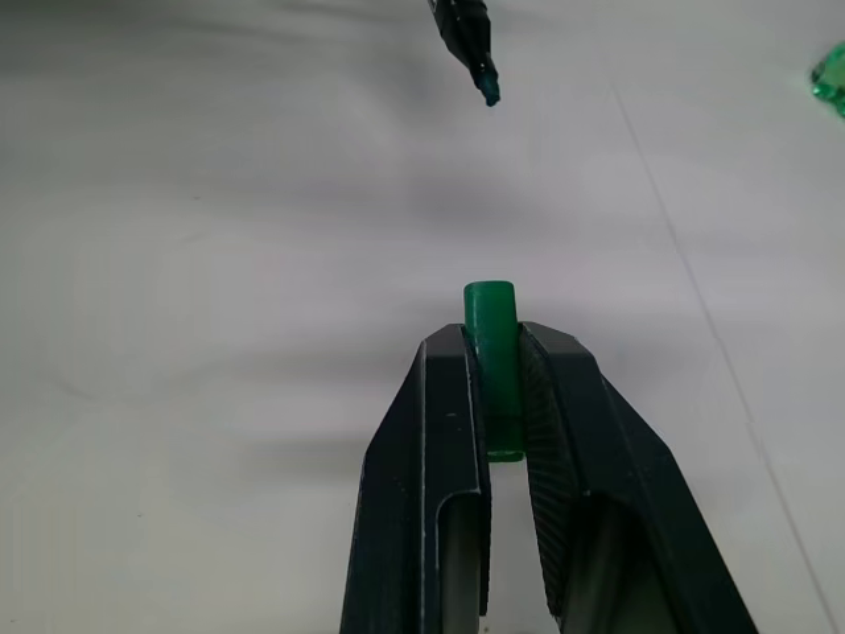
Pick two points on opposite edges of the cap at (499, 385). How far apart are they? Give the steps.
Real size ≈ 3.4 cm
Edges: (486, 281), (510, 461)
Apparent size = √((510 - 486)² + (461 - 281)²) = 182 px
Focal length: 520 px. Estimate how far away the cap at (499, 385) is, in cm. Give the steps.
Depth = focal length × real size / apparent size = 520 × 3.4 / 182 = 9.7 cm
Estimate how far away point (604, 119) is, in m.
0.33
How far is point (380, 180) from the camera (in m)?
0.24
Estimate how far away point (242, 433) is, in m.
0.17
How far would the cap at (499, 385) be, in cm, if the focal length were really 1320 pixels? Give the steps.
Depth = focal length × real size / apparent size = 1320 × 3.4 / 182 = 24.7 cm
